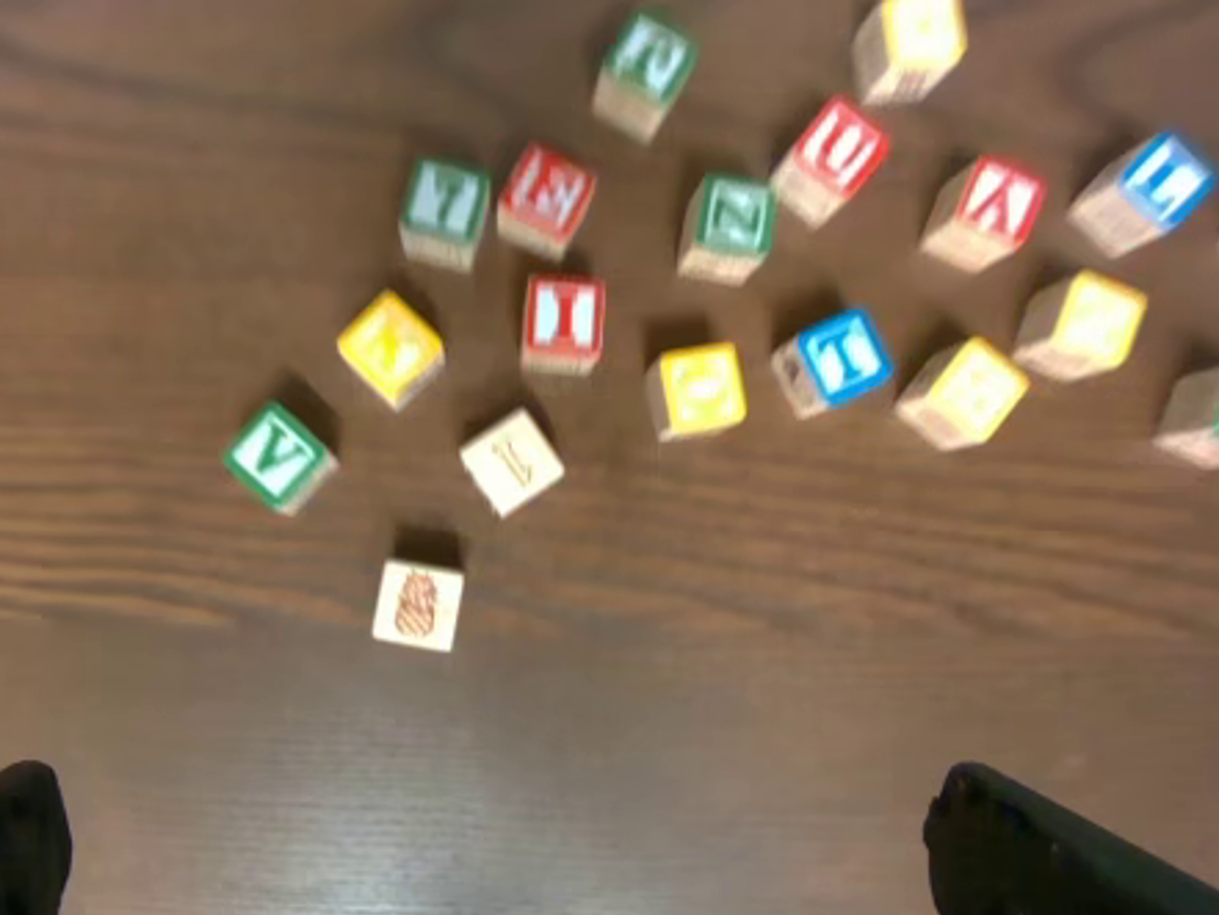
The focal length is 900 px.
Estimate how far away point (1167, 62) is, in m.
0.394
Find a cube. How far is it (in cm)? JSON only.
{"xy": [966, 391], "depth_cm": 35.2}
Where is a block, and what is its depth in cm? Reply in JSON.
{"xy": [388, 346], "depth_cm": 34.6}
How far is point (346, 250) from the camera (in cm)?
37.9
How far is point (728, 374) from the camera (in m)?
0.348
